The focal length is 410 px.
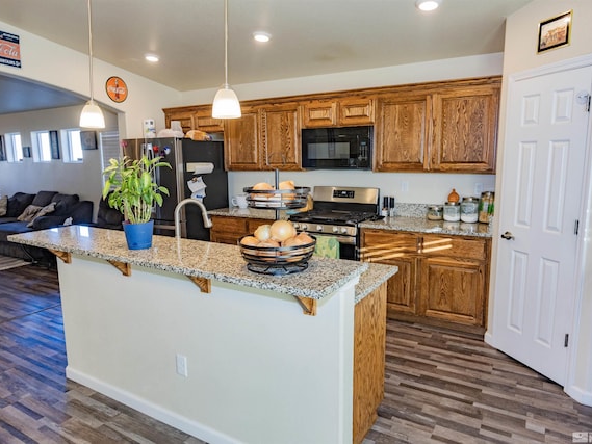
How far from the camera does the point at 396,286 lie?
3.83 m

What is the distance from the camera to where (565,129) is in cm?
264

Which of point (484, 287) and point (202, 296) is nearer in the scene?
point (202, 296)

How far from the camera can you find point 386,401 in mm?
2568

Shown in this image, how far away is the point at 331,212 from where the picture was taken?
177 inches

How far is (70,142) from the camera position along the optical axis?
713 cm

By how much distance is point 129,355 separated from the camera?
2491 mm

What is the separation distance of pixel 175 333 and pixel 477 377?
2059 mm

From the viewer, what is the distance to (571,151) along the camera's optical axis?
8.55 ft

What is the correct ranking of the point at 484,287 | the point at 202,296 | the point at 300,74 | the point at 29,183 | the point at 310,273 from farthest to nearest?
the point at 29,183 → the point at 300,74 → the point at 484,287 → the point at 202,296 → the point at 310,273

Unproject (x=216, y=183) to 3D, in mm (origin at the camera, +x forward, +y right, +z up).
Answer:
(5059, -984, 478)

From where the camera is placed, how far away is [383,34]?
3408 mm

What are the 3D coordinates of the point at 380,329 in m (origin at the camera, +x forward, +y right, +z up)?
(2.30, 0.47, -0.60)

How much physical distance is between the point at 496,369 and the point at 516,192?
1278mm

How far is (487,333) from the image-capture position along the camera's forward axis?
3.42 metres

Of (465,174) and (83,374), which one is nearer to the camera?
(83,374)

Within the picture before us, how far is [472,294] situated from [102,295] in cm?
289

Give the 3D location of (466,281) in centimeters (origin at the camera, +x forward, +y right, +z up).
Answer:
(353, 144, -50)

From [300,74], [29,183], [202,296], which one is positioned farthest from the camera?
[29,183]

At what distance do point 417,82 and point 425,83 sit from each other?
11.8 inches

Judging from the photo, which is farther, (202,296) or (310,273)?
(202,296)

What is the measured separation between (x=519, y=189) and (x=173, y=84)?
422cm

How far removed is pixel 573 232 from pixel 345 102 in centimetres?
232
